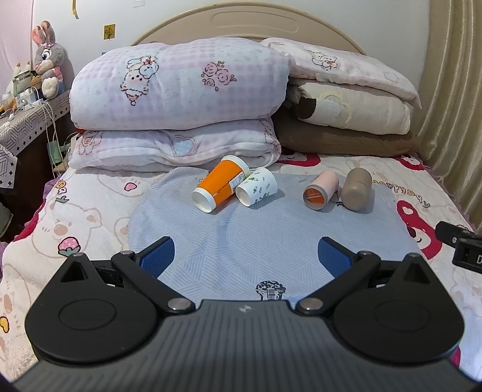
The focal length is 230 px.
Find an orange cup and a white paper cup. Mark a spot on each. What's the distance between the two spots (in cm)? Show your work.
Orange cup: pixel (220, 184), depth ≈ 49.1 cm
White paper cup: pixel (260, 185), depth ≈ 50.5 cm
Difference across the image ≈ 8.9 cm
Depth difference = 50.5 - 49.1 = 1.4 cm
Straight-line distance = √(difference across the image² + depth difference²) = √(8.9² + 1.4²) = 9.0 cm
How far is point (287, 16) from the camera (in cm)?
81.9
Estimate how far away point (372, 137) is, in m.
0.743
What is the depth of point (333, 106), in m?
0.651
